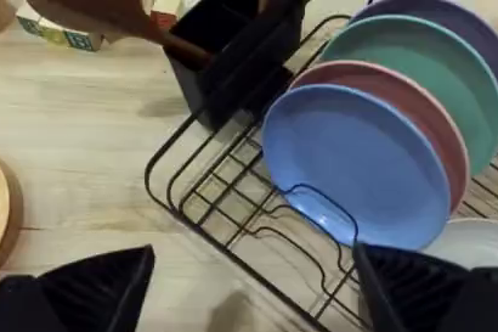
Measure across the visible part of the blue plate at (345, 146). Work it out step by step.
True size ≈ 17.2 cm
Opposite edges: (274, 105), (440, 230)
Size in pixels = √((440 − 274)² + (230 − 105)²) = 208 px
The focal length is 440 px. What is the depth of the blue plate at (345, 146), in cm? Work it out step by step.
Distance = focal length × true size / size in pixels = 440 × 17.2 / 208 = 36.4 cm
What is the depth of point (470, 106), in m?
0.373
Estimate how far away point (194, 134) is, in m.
0.496
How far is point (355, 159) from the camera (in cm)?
38.7
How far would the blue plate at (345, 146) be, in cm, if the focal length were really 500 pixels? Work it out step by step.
Distance = focal length × true size / size in pixels = 500 × 17.2 / 208 = 41.3 cm
